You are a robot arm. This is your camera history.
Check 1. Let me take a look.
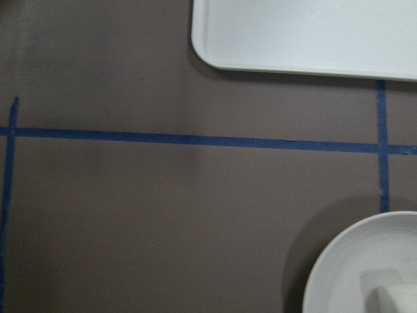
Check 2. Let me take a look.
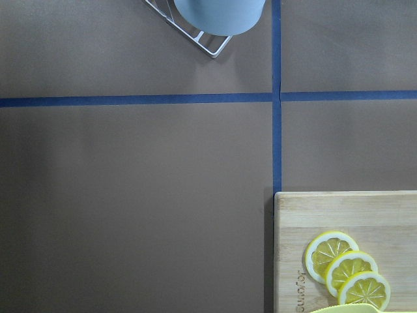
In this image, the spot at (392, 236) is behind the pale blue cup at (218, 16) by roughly 10.4 cm.
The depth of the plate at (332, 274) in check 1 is 29.7 cm.
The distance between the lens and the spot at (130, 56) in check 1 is 33.9 cm.
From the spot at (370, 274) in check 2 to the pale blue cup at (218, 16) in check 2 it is 29.9 cm.
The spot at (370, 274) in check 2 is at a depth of 32.3 cm.
